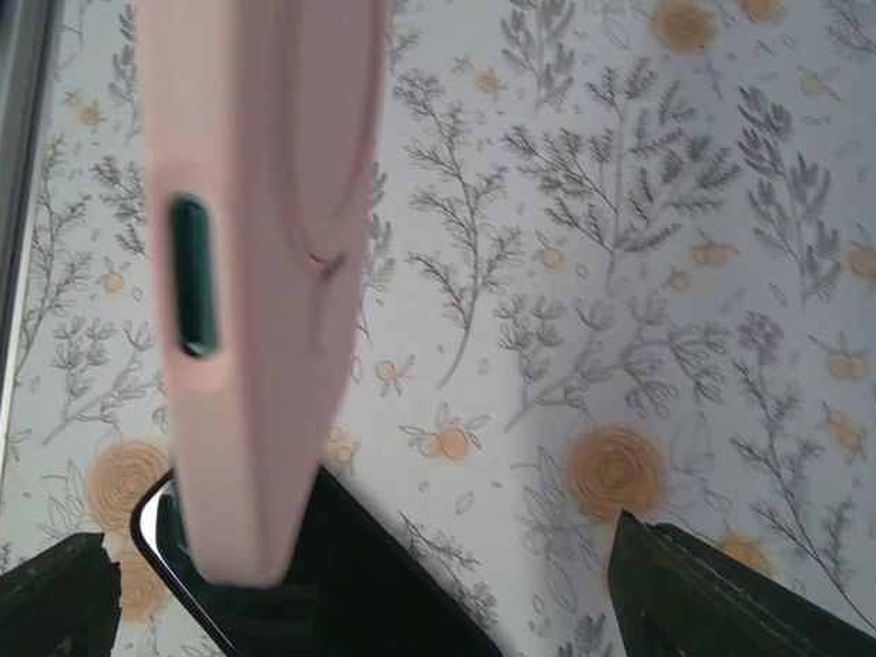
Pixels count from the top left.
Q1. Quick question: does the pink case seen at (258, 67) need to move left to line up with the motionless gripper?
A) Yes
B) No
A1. B) No

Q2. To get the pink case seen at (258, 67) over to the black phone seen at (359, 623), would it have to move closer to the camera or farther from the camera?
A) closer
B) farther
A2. B) farther

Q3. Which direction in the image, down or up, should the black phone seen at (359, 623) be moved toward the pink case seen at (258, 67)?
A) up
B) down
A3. A) up

